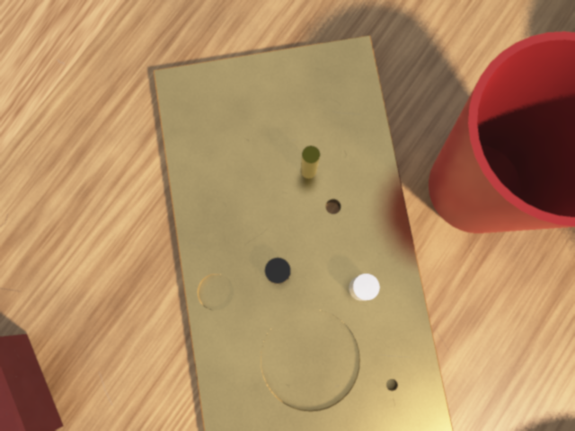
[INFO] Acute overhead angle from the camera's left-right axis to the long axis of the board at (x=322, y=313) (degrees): 80
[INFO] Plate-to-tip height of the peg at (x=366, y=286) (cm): 2
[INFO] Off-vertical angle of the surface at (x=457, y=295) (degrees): 90
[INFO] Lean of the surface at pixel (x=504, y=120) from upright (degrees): 6
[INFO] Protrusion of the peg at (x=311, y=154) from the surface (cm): 3
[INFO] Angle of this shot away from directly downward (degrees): 9
